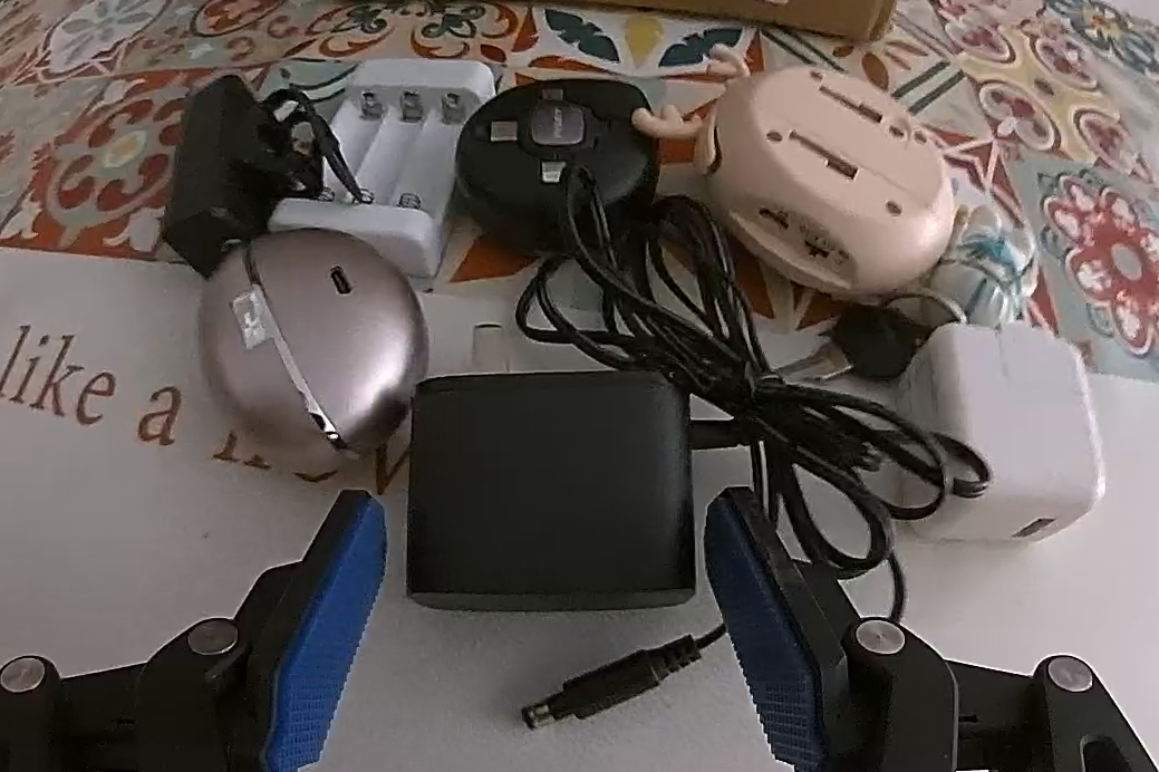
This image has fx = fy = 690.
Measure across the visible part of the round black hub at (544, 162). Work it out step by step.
Real size: about 5.8 cm
Endpoints: (465, 213), (645, 98)
Size in pixels = sqrt((645 - 465)^2 + (213 - 98)^2) = 214 px
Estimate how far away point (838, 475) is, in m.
0.117
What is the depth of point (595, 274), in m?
0.151
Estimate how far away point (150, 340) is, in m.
0.172
